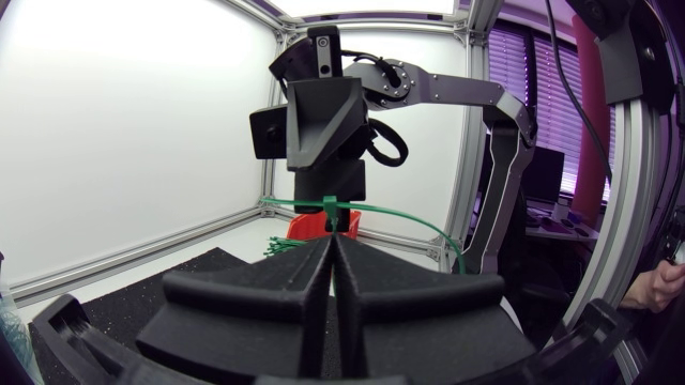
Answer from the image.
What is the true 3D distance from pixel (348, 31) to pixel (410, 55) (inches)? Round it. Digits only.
10

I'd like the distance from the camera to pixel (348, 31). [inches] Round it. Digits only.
31

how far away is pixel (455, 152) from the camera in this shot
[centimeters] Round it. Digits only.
71

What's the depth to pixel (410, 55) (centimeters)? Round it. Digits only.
73

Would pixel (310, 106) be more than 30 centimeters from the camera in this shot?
nope

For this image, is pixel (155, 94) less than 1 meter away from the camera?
yep

